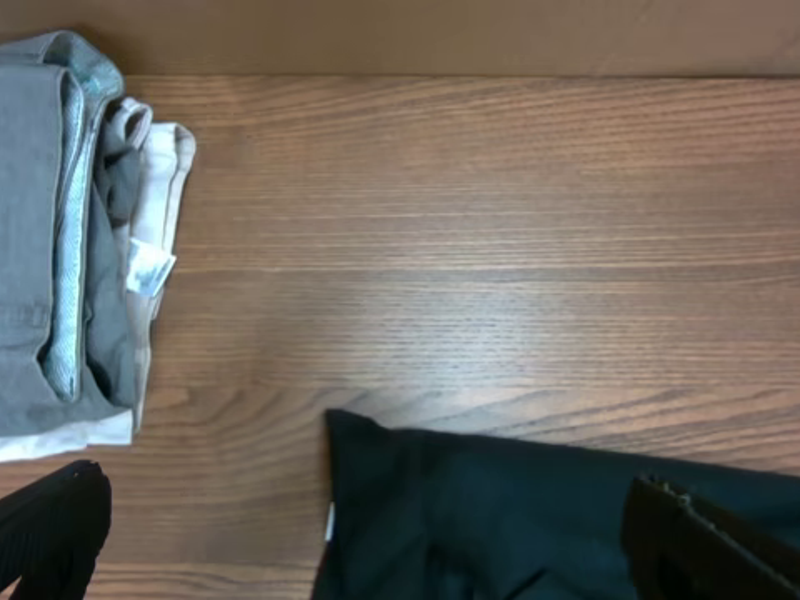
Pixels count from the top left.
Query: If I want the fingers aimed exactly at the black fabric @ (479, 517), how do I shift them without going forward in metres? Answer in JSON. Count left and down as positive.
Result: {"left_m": -0.079, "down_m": 0.235}
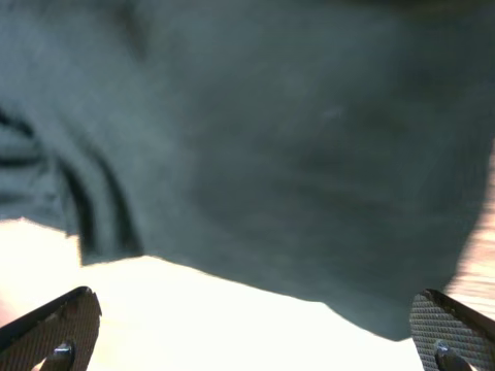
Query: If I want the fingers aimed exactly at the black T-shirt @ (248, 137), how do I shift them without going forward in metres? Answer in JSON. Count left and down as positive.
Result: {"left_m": 0.004, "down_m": -0.022}
